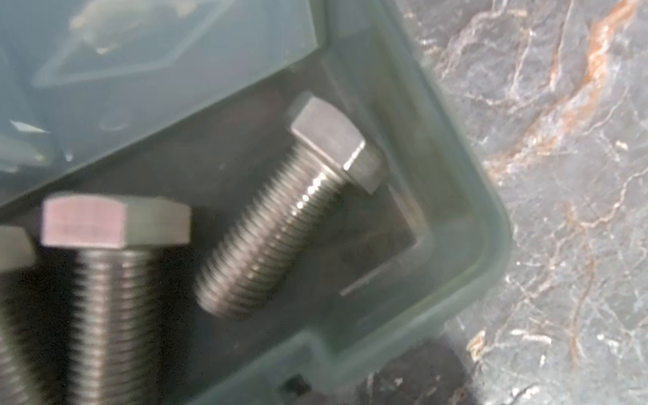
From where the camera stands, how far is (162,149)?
10.9 cm

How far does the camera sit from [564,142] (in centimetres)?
10.4

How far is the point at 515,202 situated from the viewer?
103mm

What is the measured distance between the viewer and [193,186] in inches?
4.27

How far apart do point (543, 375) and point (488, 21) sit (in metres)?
0.101

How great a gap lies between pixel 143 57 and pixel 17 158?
0.035 meters

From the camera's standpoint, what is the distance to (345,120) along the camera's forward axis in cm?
8.5

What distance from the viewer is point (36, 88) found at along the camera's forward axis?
0.080m

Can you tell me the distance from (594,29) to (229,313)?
0.433ft

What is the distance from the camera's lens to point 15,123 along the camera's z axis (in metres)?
0.086

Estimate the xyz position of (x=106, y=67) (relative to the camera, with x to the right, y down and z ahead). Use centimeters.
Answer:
(-3.8, -2.3, 8.2)

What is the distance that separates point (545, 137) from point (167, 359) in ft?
0.386

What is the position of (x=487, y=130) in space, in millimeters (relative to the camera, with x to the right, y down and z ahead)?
(49, -20, 107)

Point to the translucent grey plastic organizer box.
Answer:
(474, 214)

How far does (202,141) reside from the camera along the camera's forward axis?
0.109 m
